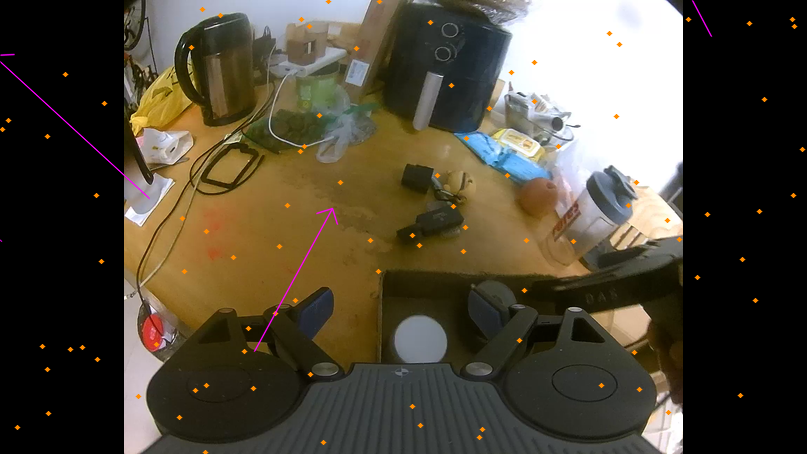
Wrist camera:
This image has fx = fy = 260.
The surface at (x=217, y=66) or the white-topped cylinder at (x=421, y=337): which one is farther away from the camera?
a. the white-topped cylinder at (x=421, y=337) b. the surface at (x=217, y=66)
b.
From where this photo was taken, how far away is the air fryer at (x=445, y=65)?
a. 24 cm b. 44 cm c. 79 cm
b.
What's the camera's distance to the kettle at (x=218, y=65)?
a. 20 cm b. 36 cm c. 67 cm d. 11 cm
b.
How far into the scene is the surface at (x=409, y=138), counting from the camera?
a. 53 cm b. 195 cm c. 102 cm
a.
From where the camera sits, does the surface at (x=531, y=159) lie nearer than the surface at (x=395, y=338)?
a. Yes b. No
b.
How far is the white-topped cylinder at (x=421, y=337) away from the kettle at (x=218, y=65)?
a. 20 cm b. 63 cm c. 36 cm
b.
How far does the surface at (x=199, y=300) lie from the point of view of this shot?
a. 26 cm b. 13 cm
a.
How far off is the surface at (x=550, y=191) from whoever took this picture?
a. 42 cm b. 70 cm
a.
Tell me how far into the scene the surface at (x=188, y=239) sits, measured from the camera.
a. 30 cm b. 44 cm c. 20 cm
a.
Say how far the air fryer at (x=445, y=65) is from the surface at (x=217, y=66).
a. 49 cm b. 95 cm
a.
